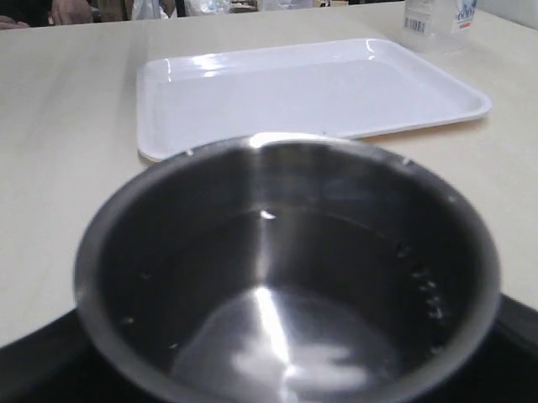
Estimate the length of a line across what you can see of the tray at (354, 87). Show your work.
Physical size ≈ 26.3 cm
Edge pixels: (137, 112), (452, 76)
Apparent size = √((452 - 137)² + (112 - 76)²) = 317 px
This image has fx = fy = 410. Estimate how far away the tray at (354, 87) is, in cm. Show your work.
Depth = focal length × physical size / apparent size = 410 × 26.3 / 317 = 34.0 cm
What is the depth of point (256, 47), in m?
0.471
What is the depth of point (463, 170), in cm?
26.2
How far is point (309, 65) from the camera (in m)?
0.418
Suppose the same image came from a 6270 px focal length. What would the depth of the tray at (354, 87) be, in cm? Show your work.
Depth = focal length × physical size / apparent size = 6270 × 26.3 / 317 = 520.2 cm
